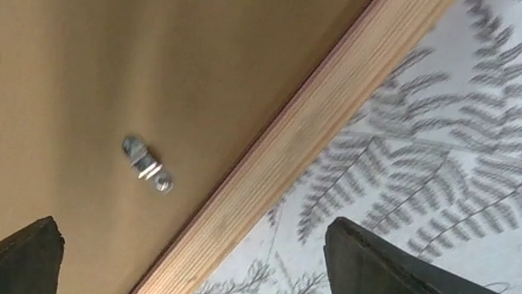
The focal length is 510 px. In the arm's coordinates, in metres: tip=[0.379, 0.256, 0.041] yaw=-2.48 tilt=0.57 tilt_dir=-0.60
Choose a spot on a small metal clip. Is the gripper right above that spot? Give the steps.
Small metal clip: pixel (149, 167)
Spot straight below the gripper: (211, 184)
Gap right in the picture ~ -0.021 m
Gap up in the picture ~ 0.005 m
Picture right, in the arm's axes = (cos(yaw), sin(yaw)) = (cos(-2.48), sin(-2.48)) = (-0.789, -0.614)
Picture up, in the arm's axes = (-sin(yaw), cos(yaw)) = (0.614, -0.789)
Move = gap right * picture right + gap up * picture up = -0.021 * (-0.789, -0.614) + 0.005 * (0.614, -0.789) = (0.020, 0.009) m
Goal = tip + move = (0.379, 0.256) + (0.020, 0.009) = (0.399, 0.265) m
Distance to move = sqrt(0.020**2 + 0.009**2) = 0.022 m
Lined up (within 0.02 m)? 0.022 >= 0.02, so no
